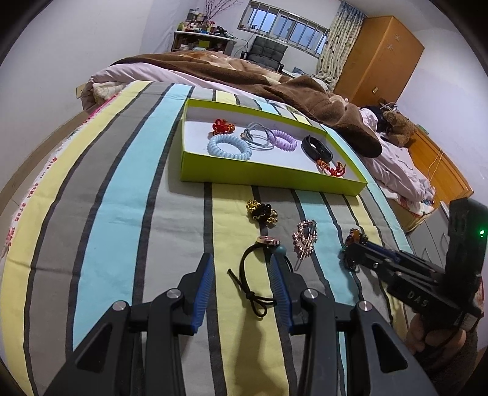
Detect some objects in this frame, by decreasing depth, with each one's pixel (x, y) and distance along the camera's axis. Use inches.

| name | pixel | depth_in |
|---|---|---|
| brown blanket | [302, 93] | 26.6 |
| black wristband | [314, 149] | 12.9 |
| purple coil hair tie | [289, 143] | 11.0 |
| red hair tie | [339, 171] | 10.7 |
| red hair tie | [220, 126] | 9.2 |
| light blue coil bracelet | [213, 149] | 8.4 |
| green box | [277, 167] | 7.3 |
| beaded hair clip | [303, 240] | 7.0 |
| black wristband | [269, 245] | 6.0 |
| black hair tie | [265, 302] | 5.0 |

